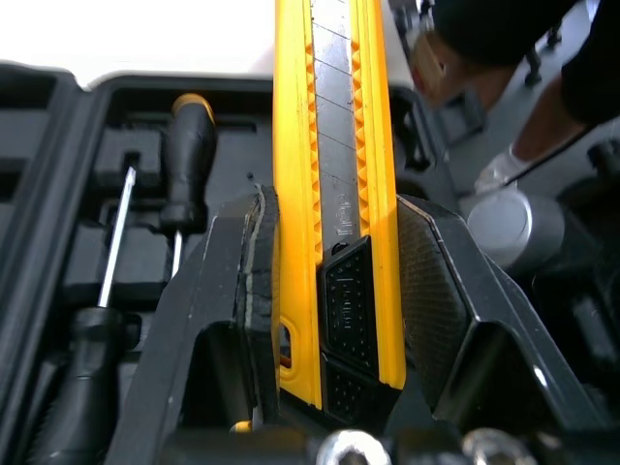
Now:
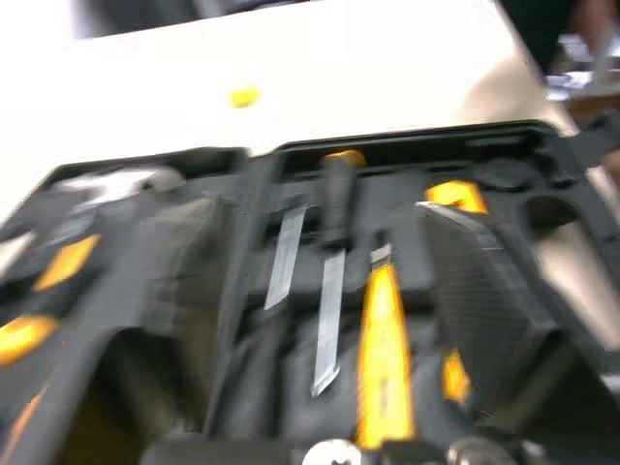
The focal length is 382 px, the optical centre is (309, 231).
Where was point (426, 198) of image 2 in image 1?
hidden
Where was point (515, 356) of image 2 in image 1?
on the gripper
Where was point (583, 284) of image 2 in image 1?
hidden
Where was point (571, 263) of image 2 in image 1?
hidden
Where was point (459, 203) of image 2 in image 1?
hidden
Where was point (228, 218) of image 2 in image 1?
on the gripper
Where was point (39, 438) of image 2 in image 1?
on the gripper
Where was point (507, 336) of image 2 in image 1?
on the gripper
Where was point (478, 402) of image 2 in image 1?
on the gripper
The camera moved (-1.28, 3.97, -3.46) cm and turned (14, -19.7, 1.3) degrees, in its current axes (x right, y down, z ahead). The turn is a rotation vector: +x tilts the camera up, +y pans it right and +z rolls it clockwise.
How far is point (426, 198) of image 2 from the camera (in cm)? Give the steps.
Same point in image 1: hidden, so can't triangulate
Depth ≈ 22.3 cm
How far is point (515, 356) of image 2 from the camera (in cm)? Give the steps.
Same point in image 1: it moves with the camera, so can't triangulate
Depth ≈ 6.0 cm
